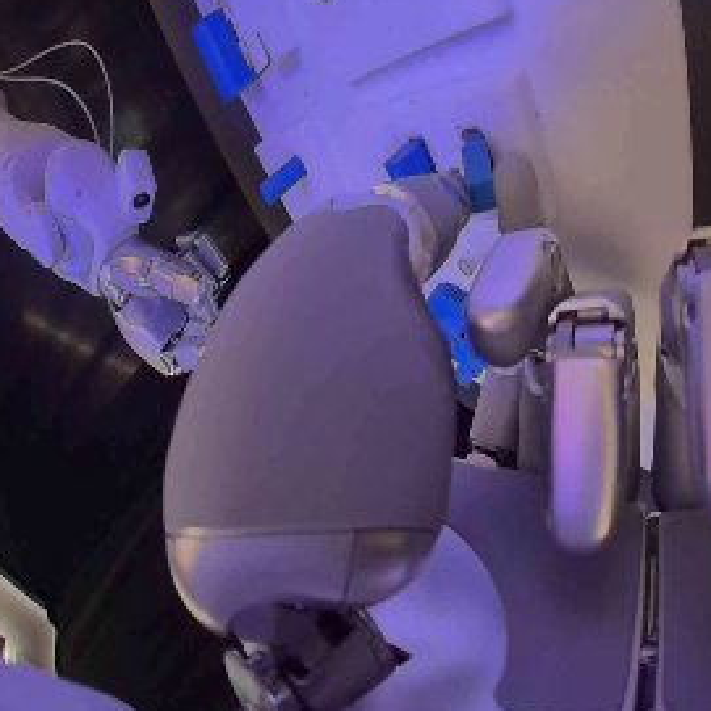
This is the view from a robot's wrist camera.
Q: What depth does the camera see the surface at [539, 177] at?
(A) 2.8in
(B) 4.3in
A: B
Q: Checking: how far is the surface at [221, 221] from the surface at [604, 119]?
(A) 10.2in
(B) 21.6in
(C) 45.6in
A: C
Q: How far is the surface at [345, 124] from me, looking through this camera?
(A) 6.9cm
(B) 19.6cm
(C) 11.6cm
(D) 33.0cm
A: B
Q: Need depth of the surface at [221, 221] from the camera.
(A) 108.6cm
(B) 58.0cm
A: A
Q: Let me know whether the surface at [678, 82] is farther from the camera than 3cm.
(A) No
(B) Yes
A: B
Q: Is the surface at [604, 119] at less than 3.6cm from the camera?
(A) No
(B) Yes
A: A
